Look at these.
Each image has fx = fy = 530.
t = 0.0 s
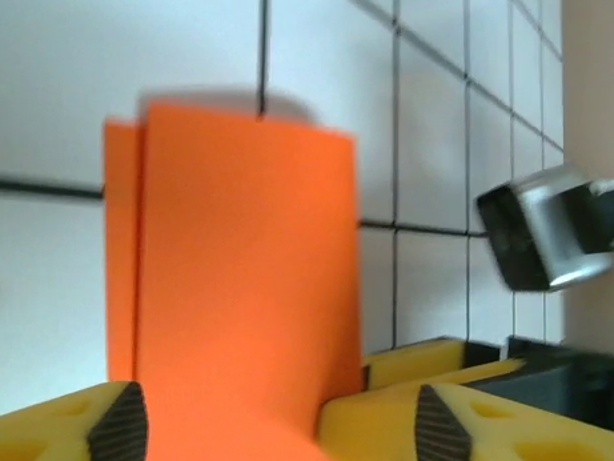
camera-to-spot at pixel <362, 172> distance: 23 cm
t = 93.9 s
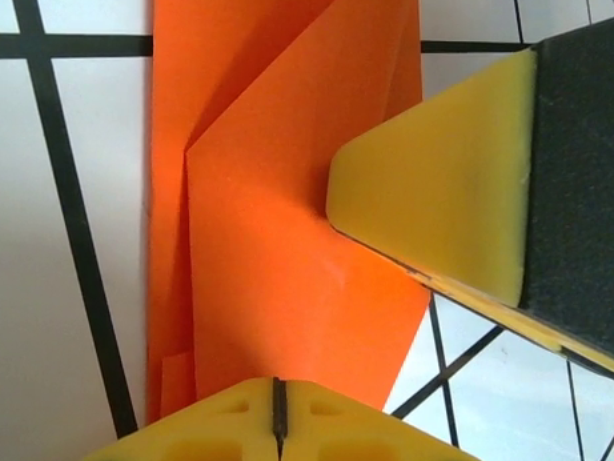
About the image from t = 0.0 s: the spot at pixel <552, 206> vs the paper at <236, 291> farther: the spot at pixel <552, 206>
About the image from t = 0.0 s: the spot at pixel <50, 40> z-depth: 12 cm
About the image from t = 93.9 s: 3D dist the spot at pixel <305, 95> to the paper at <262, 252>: 3 cm
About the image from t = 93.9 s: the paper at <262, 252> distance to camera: 10 cm
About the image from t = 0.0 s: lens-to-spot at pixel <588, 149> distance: 62 cm
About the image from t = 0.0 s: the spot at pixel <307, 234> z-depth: 17 cm
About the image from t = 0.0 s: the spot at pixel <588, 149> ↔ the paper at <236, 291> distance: 59 cm
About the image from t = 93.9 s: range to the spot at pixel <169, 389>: 10 cm
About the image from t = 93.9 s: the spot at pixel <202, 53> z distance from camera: 10 cm
